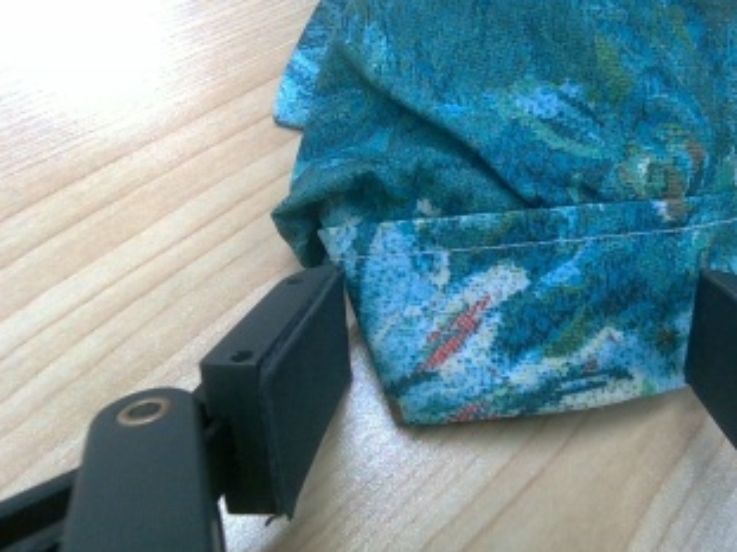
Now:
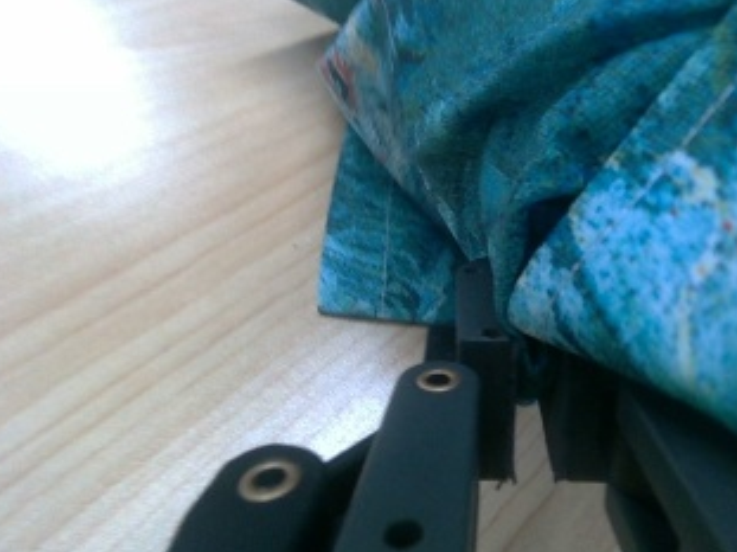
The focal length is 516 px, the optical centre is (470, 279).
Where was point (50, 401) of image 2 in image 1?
[186, 213]
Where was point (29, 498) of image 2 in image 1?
[184, 293]
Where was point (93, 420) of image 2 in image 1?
[229, 231]
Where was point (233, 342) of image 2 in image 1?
hidden
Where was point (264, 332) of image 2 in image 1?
hidden
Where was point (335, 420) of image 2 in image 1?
hidden
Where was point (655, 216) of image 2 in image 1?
moved
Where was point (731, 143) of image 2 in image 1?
moved
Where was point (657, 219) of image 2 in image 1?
moved
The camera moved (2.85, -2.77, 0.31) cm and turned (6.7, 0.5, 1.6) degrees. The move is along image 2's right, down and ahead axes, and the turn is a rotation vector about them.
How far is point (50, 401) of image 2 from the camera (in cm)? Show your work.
Match in image 1: (186, 213)
Lens distortion: small
Corrected for the turn = (186, 213) rotated by (-6.7, -0.5, -1.6) degrees = (181, 281)
Disparity in x = 181 − 50 = 131 px
Pixels from centre = 181 − 470 = -289 px
Depth = (focal length × move right − pixels from centre × move ahead) ÷ disparity = (516 × 2.85 − (-289) × 0.31) ÷ 131 = (1470.6 − (-89.59)) ÷ 131 = 1560.19 ÷ 131 = 11.9 cm
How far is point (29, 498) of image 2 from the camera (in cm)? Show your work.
Match in image 1: (184, 293)
Lens distortion: small
Corrected for the turn = (184, 293) rotated by (-6.7, -0.5, -1.6) degrees = (176, 362)
Disparity in x = 176 − 29 = 147 px
Pixels from centre = 176 − 470 = -294 px
Depth = (focal length × move right − pixels from centre × move ahead) ÷ disparity = (516 × 2.85 − (-294) × 0.31) ÷ 147 = (1470.6 − (-91.14)) ÷ 147 = 1561.74 ÷ 147 = 10.6 cm
